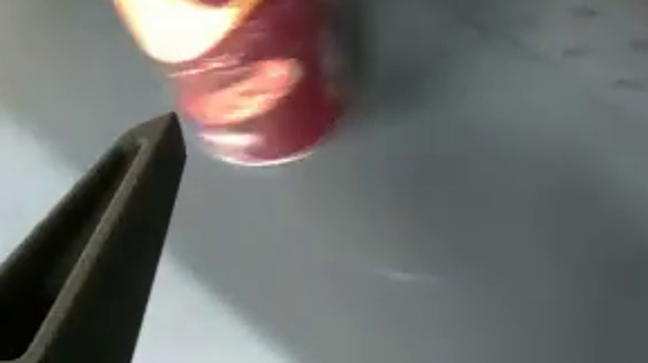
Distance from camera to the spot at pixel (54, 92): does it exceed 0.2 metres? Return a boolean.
True
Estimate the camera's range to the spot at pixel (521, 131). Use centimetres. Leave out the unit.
29.2
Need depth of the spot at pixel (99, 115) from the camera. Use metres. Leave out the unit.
0.326
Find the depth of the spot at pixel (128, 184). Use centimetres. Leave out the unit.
10.5
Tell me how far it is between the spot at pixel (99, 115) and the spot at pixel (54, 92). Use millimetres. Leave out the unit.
25
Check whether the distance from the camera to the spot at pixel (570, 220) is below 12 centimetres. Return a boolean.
False
